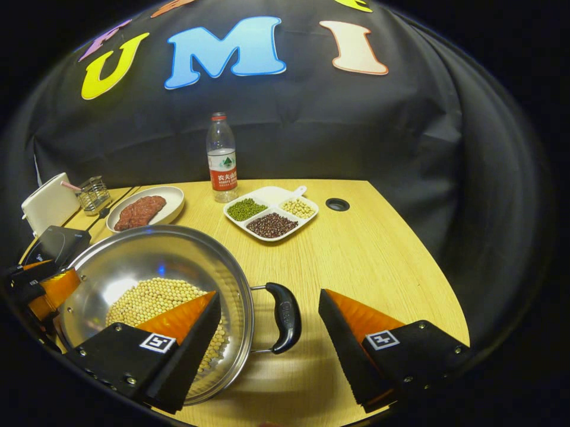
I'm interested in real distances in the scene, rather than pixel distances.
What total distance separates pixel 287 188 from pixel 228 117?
0.894 ft

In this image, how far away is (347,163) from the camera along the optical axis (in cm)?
50.4

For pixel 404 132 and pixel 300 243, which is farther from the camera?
pixel 404 132

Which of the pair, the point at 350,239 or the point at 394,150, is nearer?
the point at 350,239

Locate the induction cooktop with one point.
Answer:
(57, 243)

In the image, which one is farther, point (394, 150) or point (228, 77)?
point (394, 150)

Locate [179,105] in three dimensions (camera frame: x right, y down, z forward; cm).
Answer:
(-28.5, -35.2, 39.0)

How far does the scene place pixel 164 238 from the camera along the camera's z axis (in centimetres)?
21.8

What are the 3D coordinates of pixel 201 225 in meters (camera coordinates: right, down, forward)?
(-0.165, 0.027, 0.349)

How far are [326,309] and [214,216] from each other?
0.319m

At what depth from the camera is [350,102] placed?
15.85 inches

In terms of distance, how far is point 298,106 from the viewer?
1.367 feet

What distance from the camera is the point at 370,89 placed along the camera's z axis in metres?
0.372

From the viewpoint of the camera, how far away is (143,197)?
409mm

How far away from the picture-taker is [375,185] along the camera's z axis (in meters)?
0.532

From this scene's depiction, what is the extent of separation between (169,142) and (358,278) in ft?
1.966

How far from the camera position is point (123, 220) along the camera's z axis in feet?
1.036

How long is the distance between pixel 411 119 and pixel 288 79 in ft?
1.204
